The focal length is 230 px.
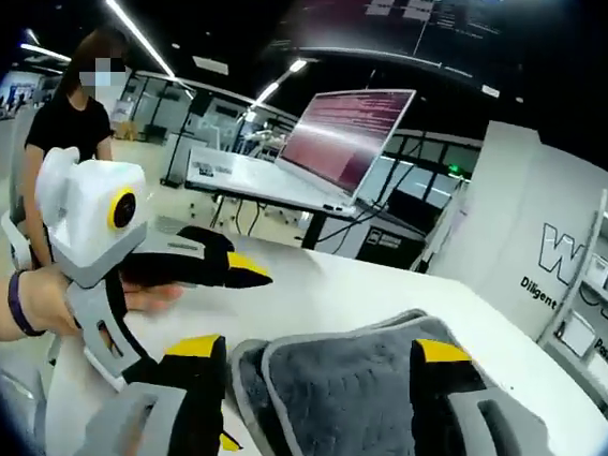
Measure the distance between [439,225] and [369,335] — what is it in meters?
2.398

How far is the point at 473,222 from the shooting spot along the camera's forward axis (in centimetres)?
205.2

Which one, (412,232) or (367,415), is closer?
(367,415)

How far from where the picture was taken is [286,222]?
3451mm

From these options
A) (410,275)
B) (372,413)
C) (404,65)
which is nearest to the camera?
(372,413)

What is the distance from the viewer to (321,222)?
1.870 feet

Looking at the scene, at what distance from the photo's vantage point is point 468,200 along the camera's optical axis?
7.083 feet

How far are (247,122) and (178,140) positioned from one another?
3011mm

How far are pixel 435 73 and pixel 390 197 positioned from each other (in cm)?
379.9

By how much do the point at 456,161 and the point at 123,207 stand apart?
13.443 feet

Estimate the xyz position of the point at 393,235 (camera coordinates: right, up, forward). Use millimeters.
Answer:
(931, -74, 2250)

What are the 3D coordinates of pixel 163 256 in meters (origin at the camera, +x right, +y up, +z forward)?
(-0.115, -0.022, 0.158)

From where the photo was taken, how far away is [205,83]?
456.1 cm

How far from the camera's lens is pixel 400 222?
247.8 centimetres

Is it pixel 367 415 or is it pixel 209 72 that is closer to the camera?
pixel 367 415

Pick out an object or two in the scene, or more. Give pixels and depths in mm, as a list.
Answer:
- towel [349,394]: 159 mm

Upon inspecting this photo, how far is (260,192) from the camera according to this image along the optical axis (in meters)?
0.281

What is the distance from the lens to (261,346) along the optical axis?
0.171 meters
